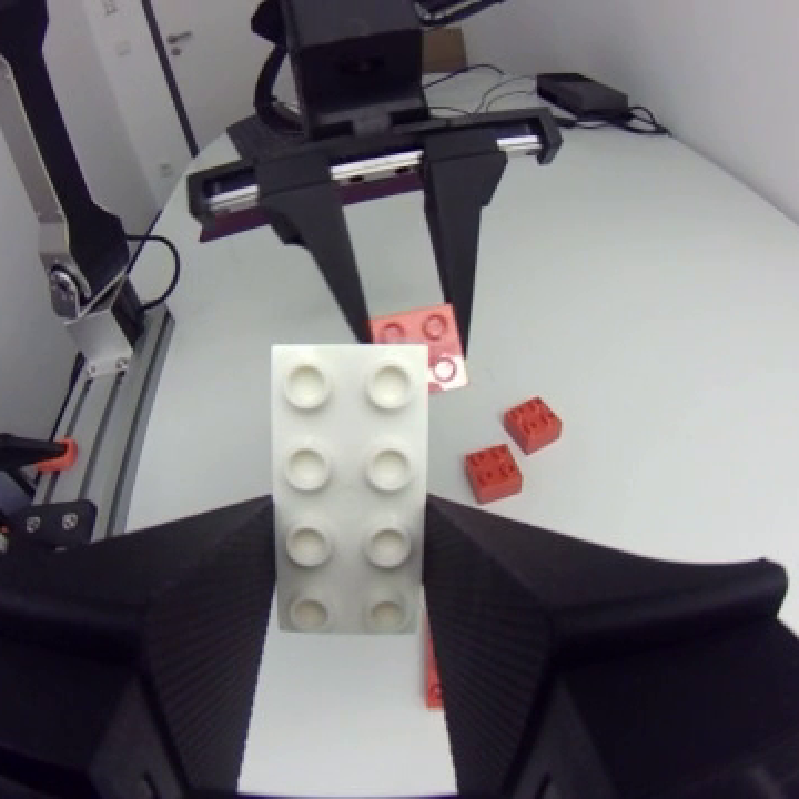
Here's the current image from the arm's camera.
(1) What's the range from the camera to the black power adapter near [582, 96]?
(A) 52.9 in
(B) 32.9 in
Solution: (B) 32.9 in
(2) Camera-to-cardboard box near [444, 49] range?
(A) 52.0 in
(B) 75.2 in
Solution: (B) 75.2 in
